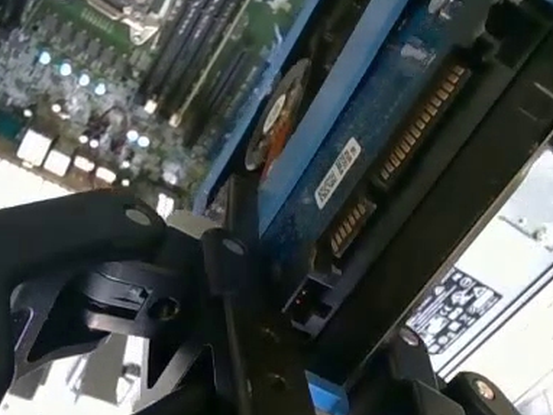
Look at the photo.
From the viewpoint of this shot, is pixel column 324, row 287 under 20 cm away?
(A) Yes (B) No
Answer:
(A) Yes
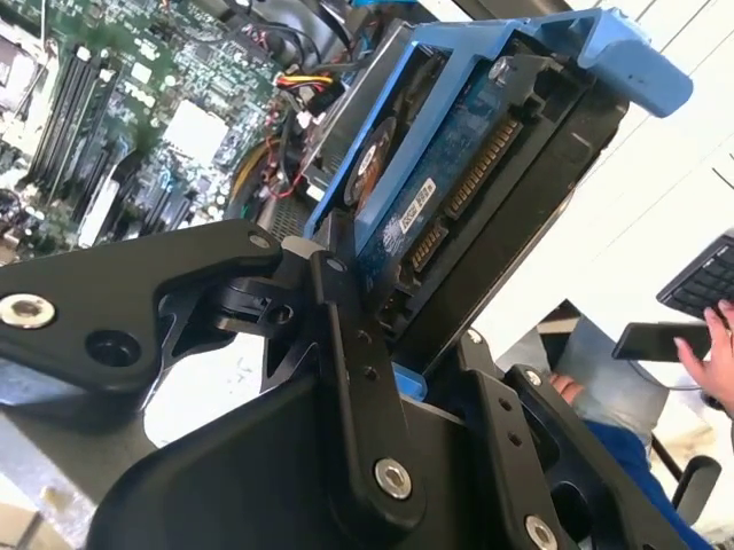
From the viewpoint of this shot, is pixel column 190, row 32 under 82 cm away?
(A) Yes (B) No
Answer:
(A) Yes
